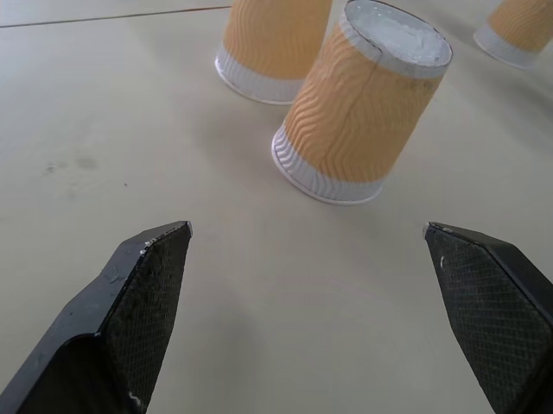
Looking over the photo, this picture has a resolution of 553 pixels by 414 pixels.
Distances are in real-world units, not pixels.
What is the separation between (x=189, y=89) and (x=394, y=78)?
134 mm

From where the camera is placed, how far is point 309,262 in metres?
0.168

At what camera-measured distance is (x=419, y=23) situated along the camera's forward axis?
15.8 cm

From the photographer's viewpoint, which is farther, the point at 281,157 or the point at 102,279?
the point at 281,157

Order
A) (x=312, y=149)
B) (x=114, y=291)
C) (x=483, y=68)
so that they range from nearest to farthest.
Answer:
(x=114, y=291) → (x=312, y=149) → (x=483, y=68)

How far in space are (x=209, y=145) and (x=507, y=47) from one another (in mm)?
367

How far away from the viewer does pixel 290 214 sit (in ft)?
0.605

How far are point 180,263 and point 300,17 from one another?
163 millimetres

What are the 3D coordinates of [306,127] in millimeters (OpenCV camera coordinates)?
(15, -41, 174)

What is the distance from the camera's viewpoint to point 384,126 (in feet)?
0.517

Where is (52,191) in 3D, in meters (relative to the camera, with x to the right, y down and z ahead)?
(-0.104, -0.008, 0.157)

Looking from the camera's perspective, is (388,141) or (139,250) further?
(388,141)

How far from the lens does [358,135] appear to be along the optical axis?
0.532 feet

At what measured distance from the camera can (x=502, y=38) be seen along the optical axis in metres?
0.368

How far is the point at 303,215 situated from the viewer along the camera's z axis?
186mm

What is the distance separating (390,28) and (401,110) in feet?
0.121

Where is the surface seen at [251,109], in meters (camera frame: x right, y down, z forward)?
(-0.016, -0.064, 0.224)

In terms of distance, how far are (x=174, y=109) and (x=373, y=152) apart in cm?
12.1

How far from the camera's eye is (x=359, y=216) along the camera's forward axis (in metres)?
0.194

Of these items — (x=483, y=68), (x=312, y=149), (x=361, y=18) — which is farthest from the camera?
(x=483, y=68)

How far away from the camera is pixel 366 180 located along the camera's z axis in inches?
7.34

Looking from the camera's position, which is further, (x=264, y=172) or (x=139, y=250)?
(x=264, y=172)
